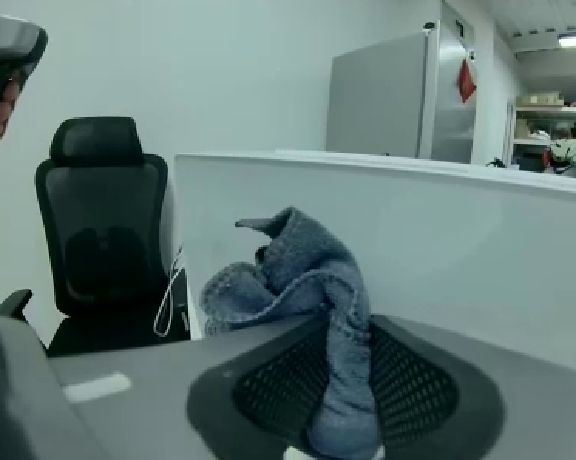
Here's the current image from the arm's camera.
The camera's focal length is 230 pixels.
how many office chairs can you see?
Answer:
There is one office chair.
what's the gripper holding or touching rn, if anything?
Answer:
a blue-grey cloth
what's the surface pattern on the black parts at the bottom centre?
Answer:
They have a mesh-like grid of small holes or dimples.
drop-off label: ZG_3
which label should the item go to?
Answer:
It should go to ZG_3.
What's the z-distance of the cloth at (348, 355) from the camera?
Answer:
~10.0 cm
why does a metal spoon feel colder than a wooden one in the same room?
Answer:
Metal conducts heat away from your hand faster than wood does.
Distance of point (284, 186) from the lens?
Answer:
~13.1 cm
